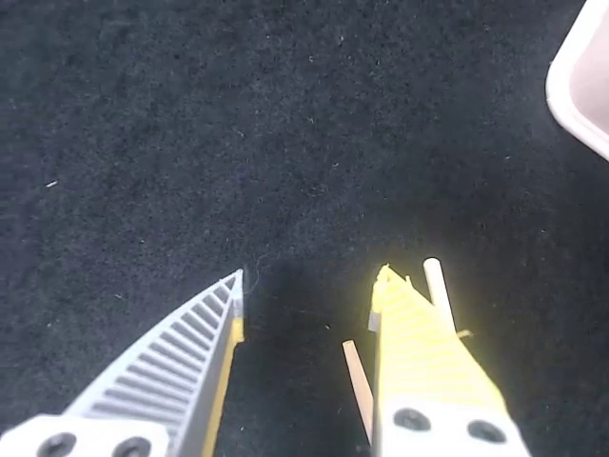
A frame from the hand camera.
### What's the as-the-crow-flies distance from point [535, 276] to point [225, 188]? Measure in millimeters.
Just about 119 millimeters.

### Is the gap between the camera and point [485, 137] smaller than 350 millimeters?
Yes.

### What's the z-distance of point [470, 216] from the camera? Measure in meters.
Depth: 0.160 meters.

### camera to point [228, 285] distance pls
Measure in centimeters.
Its depth is about 12.2 centimeters.

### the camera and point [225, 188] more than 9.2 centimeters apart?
Yes.

